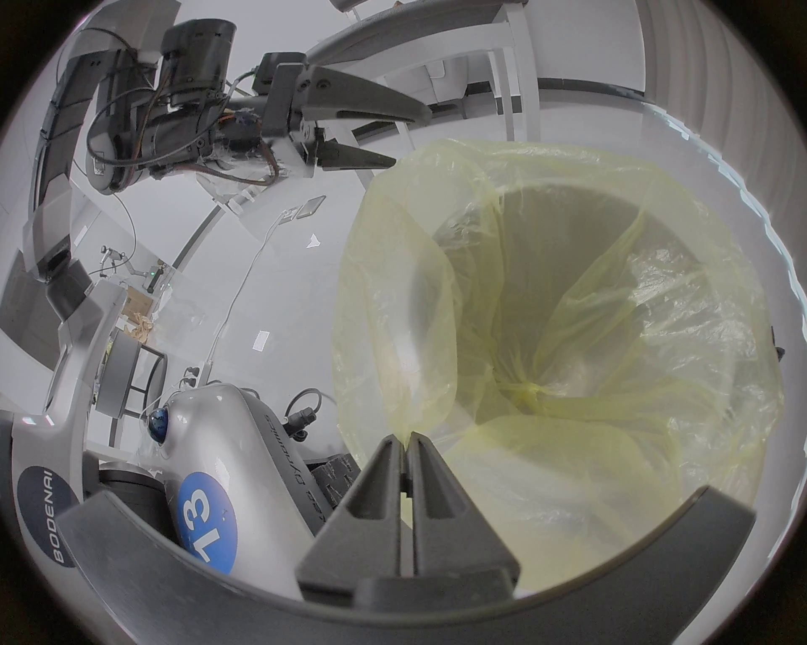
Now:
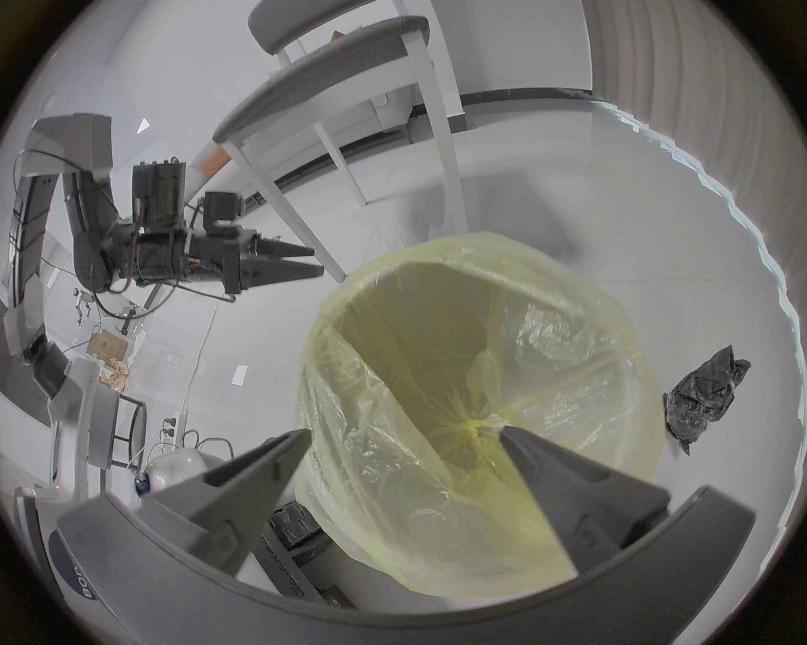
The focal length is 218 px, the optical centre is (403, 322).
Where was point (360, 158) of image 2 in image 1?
[410, 129]
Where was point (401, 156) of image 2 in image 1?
[455, 129]
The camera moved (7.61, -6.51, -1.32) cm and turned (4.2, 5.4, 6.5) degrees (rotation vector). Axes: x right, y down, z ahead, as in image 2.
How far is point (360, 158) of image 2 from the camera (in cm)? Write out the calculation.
In image 1: (410, 129)
Lens distortion: too large to triangulate
Depth: about 109.4 cm
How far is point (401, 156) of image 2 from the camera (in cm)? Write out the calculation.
In image 1: (455, 129)
Lens distortion: too large to triangulate
Depth: about 90.6 cm
